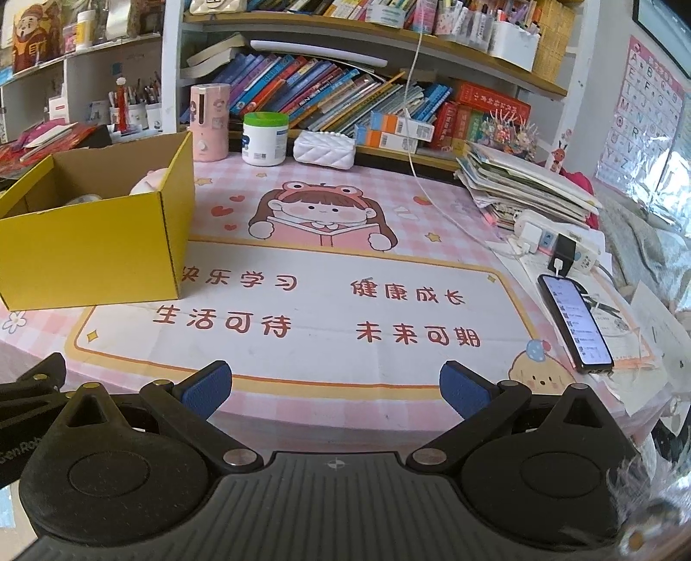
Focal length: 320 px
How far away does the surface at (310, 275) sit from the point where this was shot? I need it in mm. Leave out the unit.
365
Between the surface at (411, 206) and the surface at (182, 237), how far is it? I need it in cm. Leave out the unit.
39.2
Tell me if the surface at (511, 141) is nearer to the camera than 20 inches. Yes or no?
No
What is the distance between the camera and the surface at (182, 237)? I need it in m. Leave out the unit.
0.333
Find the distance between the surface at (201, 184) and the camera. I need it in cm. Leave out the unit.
51.5
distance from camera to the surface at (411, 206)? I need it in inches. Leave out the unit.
21.9
